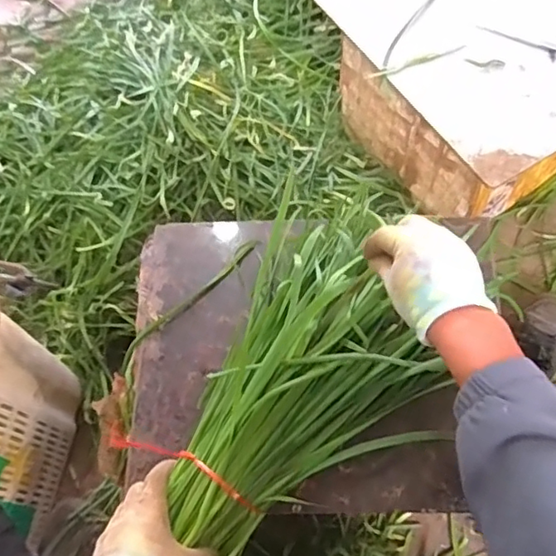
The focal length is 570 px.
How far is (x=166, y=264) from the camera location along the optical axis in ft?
2.494

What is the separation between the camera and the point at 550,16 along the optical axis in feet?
2.762

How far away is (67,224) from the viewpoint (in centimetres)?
102.0

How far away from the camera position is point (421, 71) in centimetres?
81.6

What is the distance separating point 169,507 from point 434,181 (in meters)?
0.669

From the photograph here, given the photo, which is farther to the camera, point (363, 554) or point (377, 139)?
point (377, 139)

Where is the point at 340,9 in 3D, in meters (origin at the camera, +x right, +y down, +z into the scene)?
(0.102, -0.420, 0.920)

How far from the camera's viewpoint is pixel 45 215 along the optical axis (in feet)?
3.408

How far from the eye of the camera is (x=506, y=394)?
1.264 ft

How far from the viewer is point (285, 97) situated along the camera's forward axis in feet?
3.817

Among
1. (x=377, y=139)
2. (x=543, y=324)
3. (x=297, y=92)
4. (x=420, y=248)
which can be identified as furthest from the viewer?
(x=297, y=92)

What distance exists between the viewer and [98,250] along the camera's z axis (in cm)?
99.0

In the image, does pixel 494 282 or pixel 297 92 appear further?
pixel 297 92

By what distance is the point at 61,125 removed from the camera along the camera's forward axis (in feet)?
3.598

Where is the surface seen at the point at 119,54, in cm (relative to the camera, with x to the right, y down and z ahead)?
(-32.0, -45.4, 122.3)

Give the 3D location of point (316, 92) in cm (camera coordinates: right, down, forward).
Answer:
(8.1, -37.5, 118.0)

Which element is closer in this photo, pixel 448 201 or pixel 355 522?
pixel 355 522

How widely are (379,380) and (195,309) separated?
25.6 centimetres

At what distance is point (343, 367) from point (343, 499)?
15.5 centimetres

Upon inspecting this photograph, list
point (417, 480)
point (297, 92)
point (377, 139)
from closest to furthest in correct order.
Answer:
point (417, 480), point (377, 139), point (297, 92)

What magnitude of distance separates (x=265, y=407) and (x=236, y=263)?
23.5 cm

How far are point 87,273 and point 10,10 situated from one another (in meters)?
0.849

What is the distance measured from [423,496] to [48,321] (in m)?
0.715
